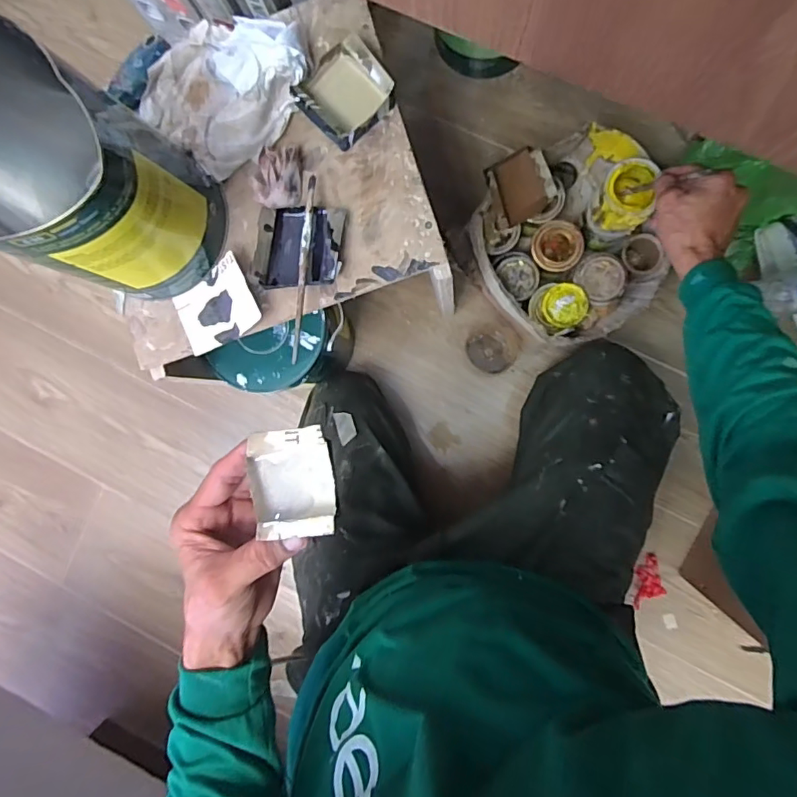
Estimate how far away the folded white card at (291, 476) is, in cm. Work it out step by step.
Endpoints: (290, 429), (290, 539)
Real size ≈ 6.8 cm
Size in pixels = 539 - 429 = 110 px
Focal length ≈ 510 px
Depth = focal length * real size / size in pixels = 510 * 6.8 / 110 = 31.5 cm
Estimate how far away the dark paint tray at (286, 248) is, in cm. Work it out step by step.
Endpoints: (255, 248), (342, 248)
Real size ≈ 8.9 cm
Size in pixels = 342 - 255 = 87 px
Depth = focal length * real size / size in pixels = 510 * 8.9 / 87 = 52.2 cm
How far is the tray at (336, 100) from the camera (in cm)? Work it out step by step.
Endpoints: (379, 61), (315, 126)
Real size ≈ 9.2 cm
Size in pixels = sqrt((379 - 315)^2 + (126 - 61)^2) = 91 px
Depth = focal length * real size / size in pixels = 510 * 9.2 / 91 = 51.6 cm
